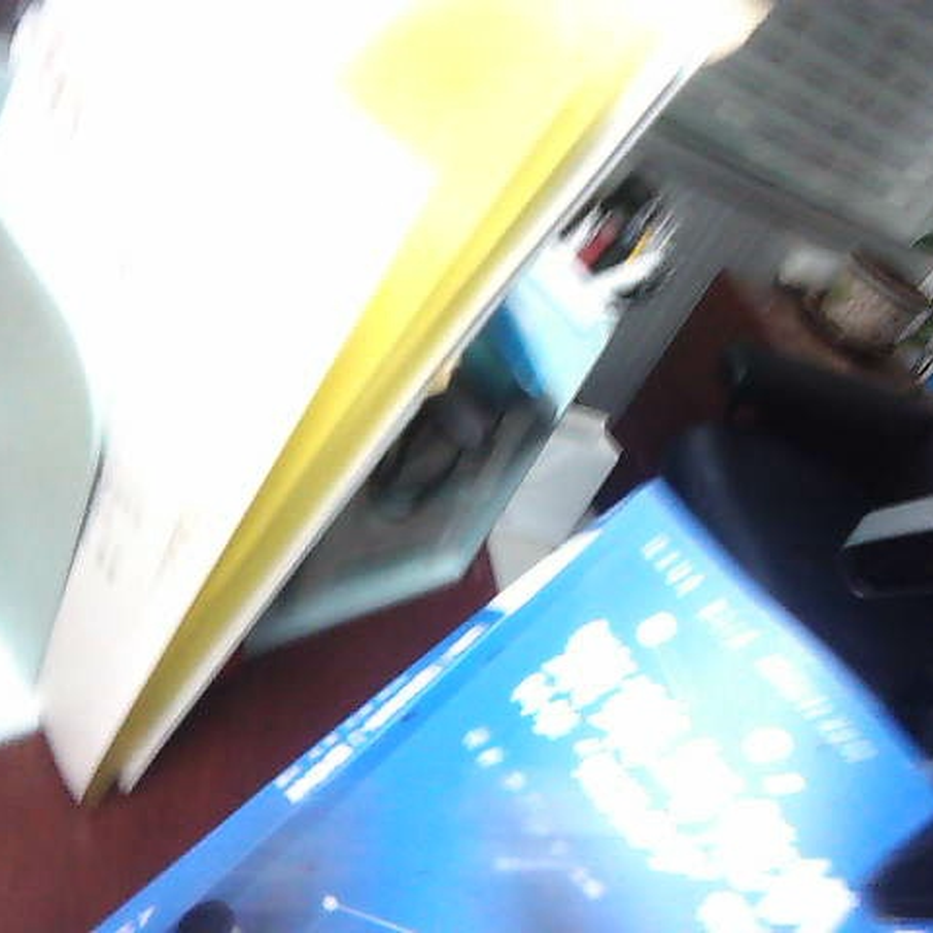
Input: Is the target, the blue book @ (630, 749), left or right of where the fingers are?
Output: Right
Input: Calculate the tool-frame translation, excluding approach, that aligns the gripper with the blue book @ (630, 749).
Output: Right: 4.4 cm, down: 11.4 cm
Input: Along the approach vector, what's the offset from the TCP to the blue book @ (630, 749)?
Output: 11.8 cm
